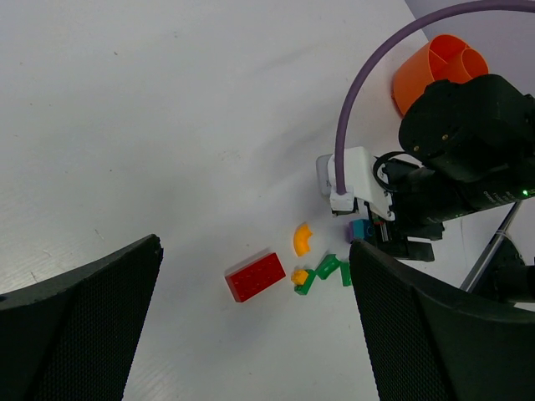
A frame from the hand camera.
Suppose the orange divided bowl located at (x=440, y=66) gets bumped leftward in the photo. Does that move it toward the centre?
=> yes
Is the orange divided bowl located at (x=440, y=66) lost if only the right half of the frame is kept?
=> no
